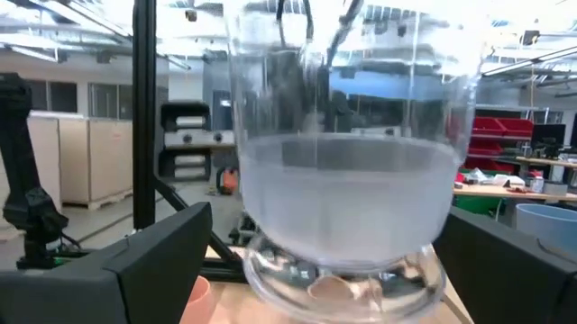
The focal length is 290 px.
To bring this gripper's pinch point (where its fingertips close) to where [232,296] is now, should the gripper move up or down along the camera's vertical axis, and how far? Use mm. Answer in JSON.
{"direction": "down", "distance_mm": 251}

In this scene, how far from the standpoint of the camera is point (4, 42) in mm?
4611

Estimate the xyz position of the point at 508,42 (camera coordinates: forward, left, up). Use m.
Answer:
(4.216, -3.194, 1.771)

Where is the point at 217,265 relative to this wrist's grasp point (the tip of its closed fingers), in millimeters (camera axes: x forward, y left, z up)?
(557, 175, -216)

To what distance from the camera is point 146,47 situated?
577 mm

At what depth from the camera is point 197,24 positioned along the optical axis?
16.292 feet

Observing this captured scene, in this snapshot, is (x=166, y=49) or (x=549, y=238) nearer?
(x=549, y=238)

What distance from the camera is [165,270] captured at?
75 mm

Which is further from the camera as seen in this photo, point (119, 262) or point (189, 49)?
point (189, 49)

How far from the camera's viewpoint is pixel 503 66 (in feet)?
14.749

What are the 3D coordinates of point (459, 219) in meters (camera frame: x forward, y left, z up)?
(0.088, -0.052, -0.017)

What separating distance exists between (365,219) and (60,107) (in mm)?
6127

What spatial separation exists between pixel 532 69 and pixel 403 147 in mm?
6011

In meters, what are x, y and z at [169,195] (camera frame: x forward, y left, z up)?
(0.617, 0.256, -0.068)

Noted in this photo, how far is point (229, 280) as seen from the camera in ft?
2.087

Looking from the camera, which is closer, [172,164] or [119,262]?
[119,262]

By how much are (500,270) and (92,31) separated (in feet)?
19.768

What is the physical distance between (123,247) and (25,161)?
714 mm

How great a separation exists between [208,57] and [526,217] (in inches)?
214.11

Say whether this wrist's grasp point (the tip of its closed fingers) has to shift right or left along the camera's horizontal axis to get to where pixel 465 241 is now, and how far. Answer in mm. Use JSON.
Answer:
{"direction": "right", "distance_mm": 41}

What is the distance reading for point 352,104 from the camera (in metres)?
0.067

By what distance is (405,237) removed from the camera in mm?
74

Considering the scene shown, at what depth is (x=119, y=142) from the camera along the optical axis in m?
3.856

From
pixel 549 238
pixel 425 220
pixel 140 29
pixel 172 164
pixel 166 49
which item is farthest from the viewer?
pixel 166 49

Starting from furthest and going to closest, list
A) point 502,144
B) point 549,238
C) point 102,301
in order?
point 502,144, point 549,238, point 102,301

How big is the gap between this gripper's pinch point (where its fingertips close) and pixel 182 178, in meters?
0.123

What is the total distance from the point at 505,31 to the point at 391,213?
17.835 feet
